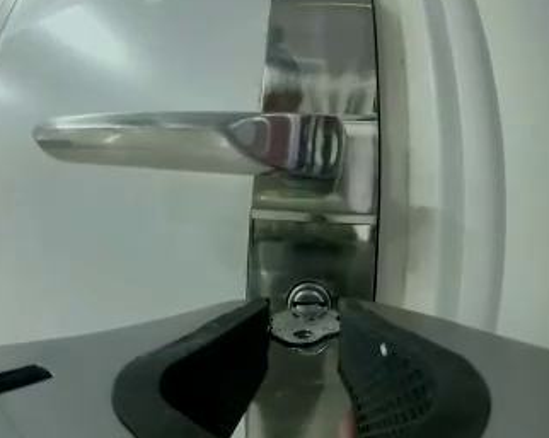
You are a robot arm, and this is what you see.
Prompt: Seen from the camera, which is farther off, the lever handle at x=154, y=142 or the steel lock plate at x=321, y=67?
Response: The steel lock plate is further away.

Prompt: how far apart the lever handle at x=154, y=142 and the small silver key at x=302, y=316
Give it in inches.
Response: Roughly 4.1 in in a straight line.

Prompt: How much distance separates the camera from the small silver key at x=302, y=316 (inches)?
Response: Approximately 5.0 in.

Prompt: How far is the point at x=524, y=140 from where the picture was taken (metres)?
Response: Roughly 0.080 m from the viewpoint.

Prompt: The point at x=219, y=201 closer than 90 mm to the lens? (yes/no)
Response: no

